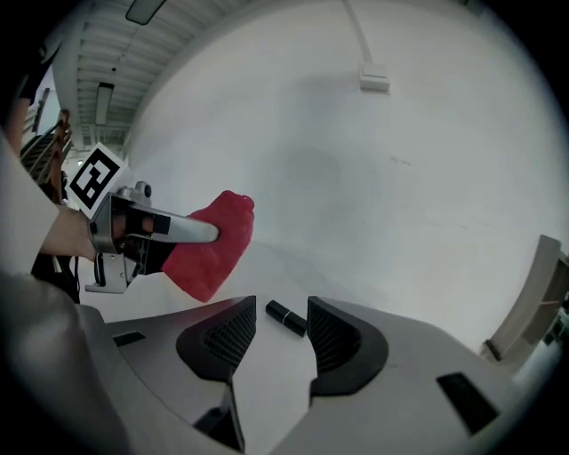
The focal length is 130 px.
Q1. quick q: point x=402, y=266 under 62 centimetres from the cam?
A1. yes

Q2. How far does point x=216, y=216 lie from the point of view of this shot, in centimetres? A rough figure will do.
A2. 16 centimetres

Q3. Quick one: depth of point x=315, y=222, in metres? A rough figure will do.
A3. 0.40 metres

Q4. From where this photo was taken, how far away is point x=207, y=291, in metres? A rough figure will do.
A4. 0.14 metres

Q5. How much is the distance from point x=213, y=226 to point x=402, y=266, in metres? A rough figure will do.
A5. 0.47 metres

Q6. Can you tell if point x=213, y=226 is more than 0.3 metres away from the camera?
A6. no

